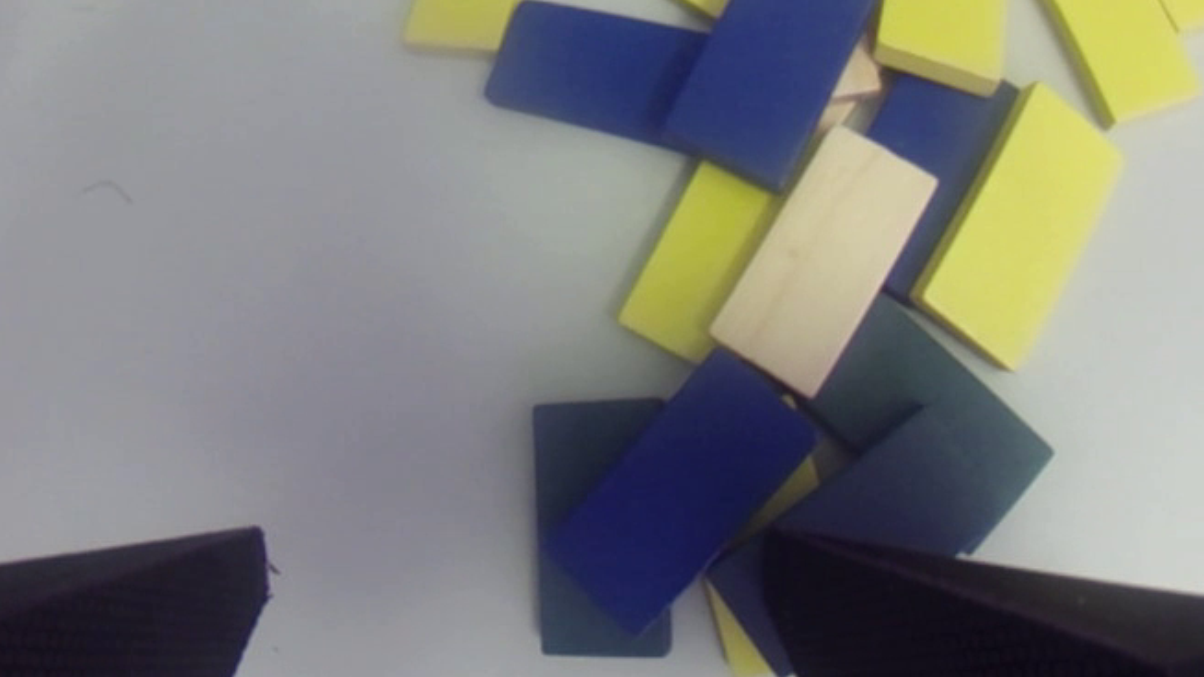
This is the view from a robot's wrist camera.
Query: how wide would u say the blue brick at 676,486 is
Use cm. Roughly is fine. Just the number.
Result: 2
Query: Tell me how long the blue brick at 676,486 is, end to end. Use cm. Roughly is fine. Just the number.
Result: 4
